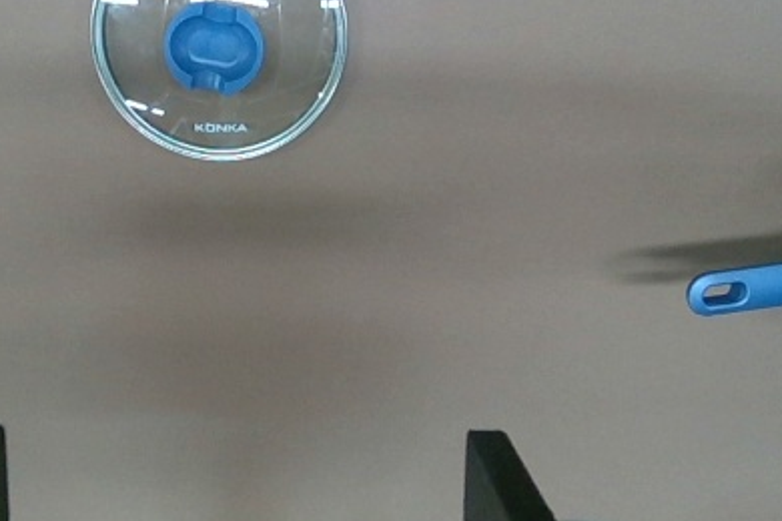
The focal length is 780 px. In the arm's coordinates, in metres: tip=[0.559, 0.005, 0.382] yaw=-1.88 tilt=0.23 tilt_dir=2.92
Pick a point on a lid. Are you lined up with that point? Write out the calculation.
Lid: pixel (217, 13)
Where the gripper would land: (261, 68)
Offset right in the picture ≈ -0.024 m
Offset up in the picture ≈ 0.045 m
Picture right, in the arm's axes = (cos(yaw), sin(yaw)) = (cos(-1.88), sin(-1.88)) = (-0.304, -0.953)
Picture up, in the arm's axes = (-sin(yaw), cos(yaw)) = (0.953, -0.304)
Move = offset right × picture right + offset up × picture up = -0.024 × (-0.304, -0.953) + 0.045 × (0.953, -0.304) = (0.050, 0.009) m
Target = tip + move = (0.559, 0.005) + (0.050, 0.009) = (0.609, 0.014) m
Length of the move = √(0.050² + 0.009²) = 0.051 m
Lined up (within 0.02 m)? 0.051 ≥ 0.02, so no
